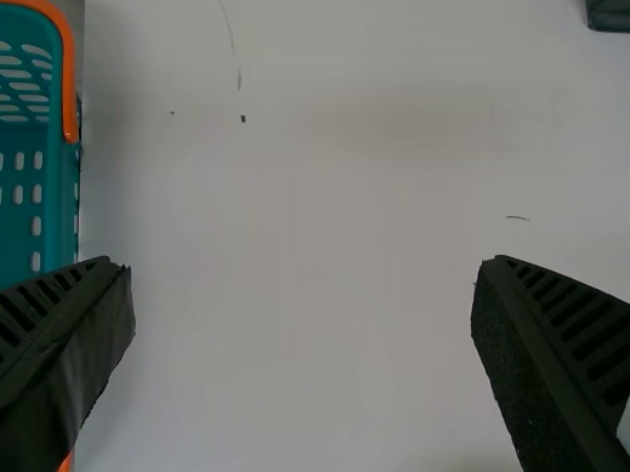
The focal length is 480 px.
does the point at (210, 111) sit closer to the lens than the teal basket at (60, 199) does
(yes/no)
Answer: no
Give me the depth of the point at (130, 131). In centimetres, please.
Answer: around 39 cm
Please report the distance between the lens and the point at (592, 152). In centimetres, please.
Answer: around 44 cm
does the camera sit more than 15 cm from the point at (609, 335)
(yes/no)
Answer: no
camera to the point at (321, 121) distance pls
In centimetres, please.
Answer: around 41 cm
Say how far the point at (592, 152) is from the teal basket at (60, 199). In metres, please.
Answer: around 0.46 m
